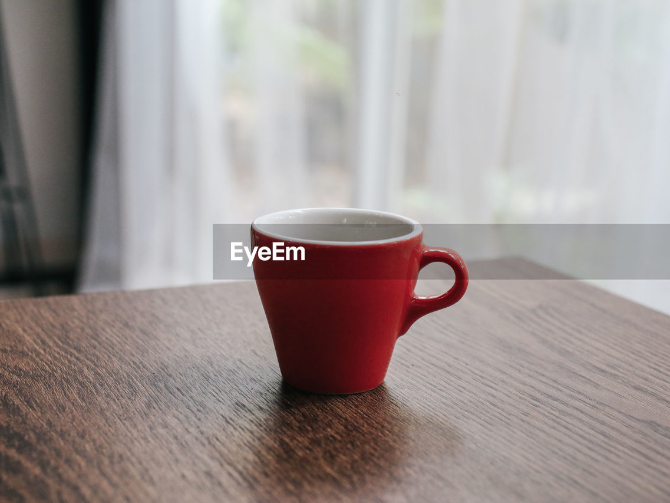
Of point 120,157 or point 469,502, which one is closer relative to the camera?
point 469,502

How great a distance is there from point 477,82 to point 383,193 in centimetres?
46

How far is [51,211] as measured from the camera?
214 centimetres

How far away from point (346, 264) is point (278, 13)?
1.41 metres

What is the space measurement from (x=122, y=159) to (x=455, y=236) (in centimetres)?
100

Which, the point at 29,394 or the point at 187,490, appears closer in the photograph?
the point at 187,490

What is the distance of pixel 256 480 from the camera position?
1.07 feet

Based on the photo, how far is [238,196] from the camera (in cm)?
180

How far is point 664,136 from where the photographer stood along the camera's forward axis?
95 centimetres

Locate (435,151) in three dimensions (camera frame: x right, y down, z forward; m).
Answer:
(0.23, -0.23, 1.41)

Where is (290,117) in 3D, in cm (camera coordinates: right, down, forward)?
(-12, -36, 170)

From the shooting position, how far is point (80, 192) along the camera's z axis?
7.07 feet

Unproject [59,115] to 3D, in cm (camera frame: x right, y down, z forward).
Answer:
(-94, -46, 211)

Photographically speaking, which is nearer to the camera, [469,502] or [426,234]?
[469,502]

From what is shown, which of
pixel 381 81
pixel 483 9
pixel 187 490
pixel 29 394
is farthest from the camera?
pixel 381 81

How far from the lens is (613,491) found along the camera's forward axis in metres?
0.33

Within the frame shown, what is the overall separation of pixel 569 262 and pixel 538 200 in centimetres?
13

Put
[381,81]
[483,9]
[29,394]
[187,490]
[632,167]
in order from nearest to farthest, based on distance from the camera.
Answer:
[187,490]
[29,394]
[632,167]
[483,9]
[381,81]

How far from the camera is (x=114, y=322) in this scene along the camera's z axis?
1.75ft

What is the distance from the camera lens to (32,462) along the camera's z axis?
0.33 metres

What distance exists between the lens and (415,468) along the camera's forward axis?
0.34 metres

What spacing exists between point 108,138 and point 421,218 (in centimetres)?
98

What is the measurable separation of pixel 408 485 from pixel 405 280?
0.13 meters
